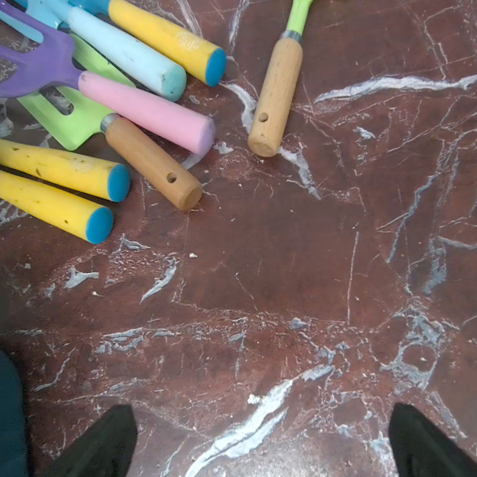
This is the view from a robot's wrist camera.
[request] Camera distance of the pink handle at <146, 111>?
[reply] Depth: 0.209m.
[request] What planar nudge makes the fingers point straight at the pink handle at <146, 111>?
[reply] Just 0.083m left and 0.078m up.
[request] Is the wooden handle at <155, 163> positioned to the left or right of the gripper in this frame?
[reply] Left, no doubt.
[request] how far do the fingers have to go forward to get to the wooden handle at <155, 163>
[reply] Approximately 0.143m.
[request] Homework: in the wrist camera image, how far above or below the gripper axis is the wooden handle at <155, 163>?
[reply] Go 0.048m up.
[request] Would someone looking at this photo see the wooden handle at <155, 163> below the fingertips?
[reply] No.
